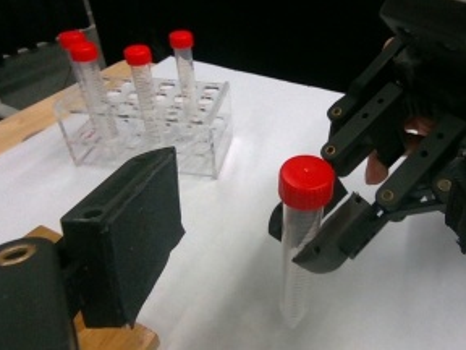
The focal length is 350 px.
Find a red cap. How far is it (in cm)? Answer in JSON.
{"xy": [306, 174], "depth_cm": 13.5}
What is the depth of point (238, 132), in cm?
43.6
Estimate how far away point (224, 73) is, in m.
0.563
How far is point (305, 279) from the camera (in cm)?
17.0
